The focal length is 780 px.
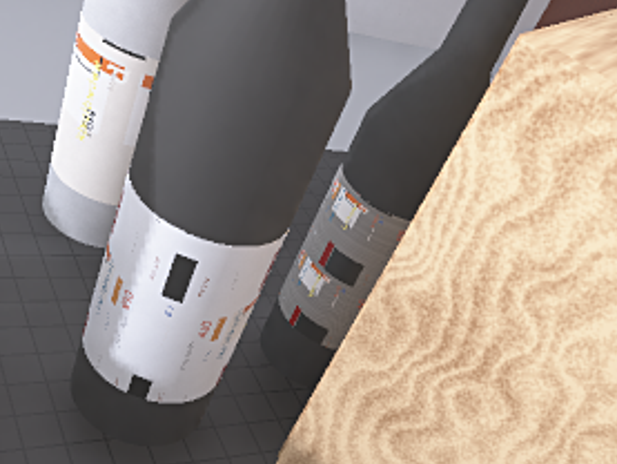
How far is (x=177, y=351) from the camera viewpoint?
411 millimetres

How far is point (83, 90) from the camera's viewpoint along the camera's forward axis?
0.532 meters

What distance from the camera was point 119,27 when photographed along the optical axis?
19.78 inches

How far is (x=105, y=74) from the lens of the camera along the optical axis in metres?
0.519

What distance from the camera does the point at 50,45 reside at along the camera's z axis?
2.601 meters

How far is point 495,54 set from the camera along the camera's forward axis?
0.452 meters

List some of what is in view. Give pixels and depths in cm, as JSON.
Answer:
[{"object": "bottle", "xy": [221, 166], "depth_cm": 35.2}]

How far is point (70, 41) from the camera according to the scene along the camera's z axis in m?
2.683
